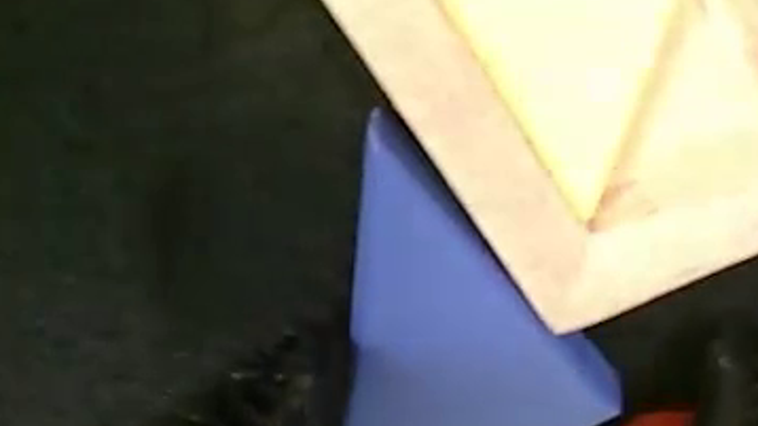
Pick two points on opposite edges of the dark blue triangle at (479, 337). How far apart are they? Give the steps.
Physical span ~ 3.1 cm
Edges: (351, 326), (598, 348)
Span in the image = sqrt((598 - 351)**2 + (348 - 326)**2) = 248 px
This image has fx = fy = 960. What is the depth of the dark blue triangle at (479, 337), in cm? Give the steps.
Depth = focal length * physical span / span in the image = 960 * 3.1 / 248 = 12.0 cm
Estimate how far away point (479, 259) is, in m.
0.107
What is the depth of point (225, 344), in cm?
12.1
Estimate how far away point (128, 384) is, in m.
0.126
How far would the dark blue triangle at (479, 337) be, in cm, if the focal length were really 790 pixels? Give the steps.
Depth = focal length * physical span / span in the image = 790 * 3.1 / 248 = 9.9 cm
